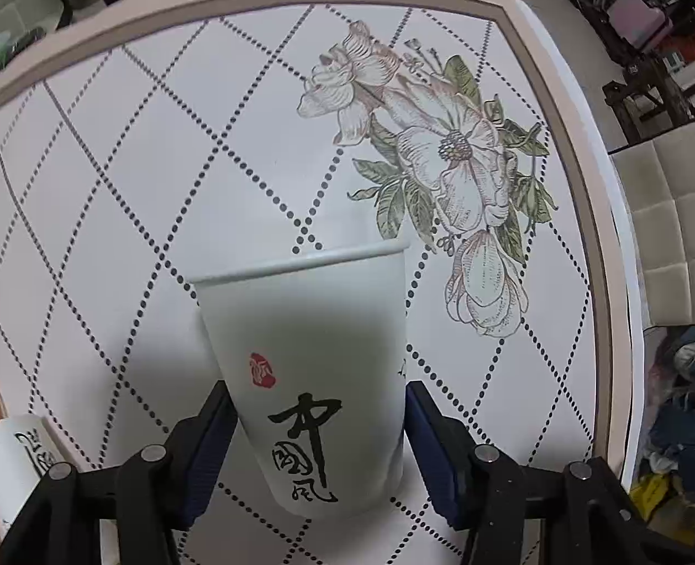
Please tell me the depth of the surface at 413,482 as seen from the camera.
It's roughly 157 mm from the lens.
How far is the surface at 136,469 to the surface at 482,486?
They're about 82 mm apart.
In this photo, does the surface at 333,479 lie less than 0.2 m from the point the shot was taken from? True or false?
true
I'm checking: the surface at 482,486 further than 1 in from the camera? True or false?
true
